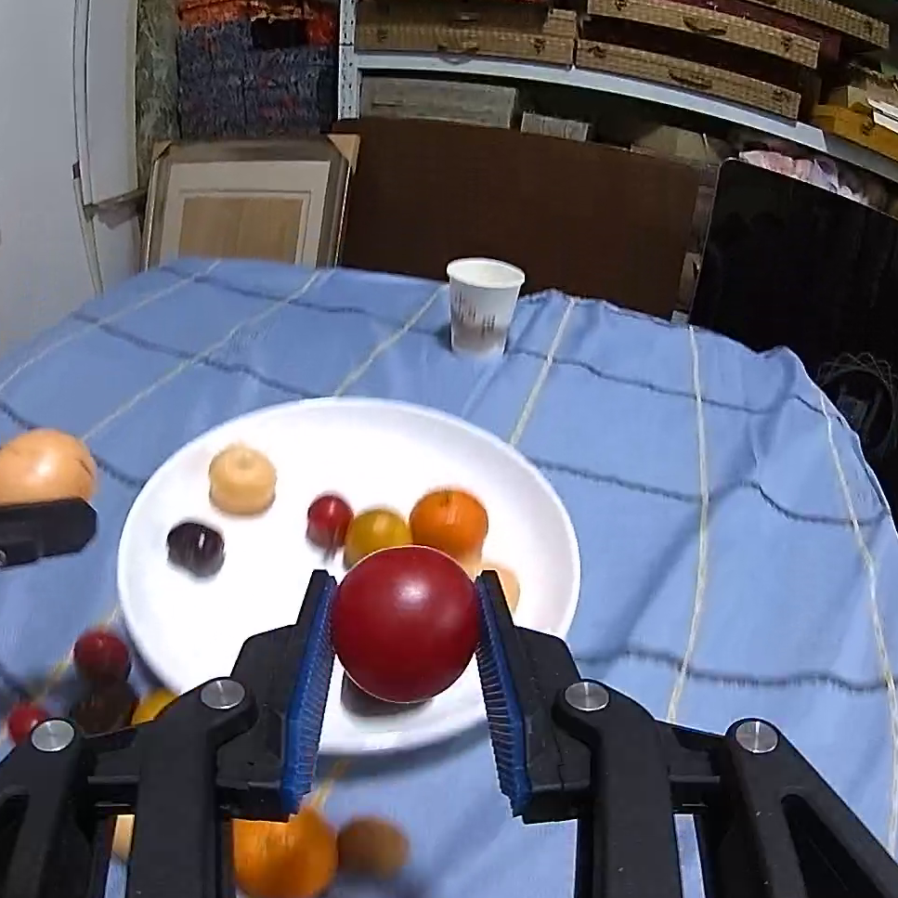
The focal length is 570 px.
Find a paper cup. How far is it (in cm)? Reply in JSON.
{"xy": [482, 286], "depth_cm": 50.0}
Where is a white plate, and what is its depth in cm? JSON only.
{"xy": [363, 449], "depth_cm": 40.1}
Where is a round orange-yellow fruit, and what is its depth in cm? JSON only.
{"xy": [43, 466], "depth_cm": 15.4}
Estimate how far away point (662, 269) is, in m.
1.194
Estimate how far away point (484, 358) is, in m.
0.550
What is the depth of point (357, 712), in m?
0.245
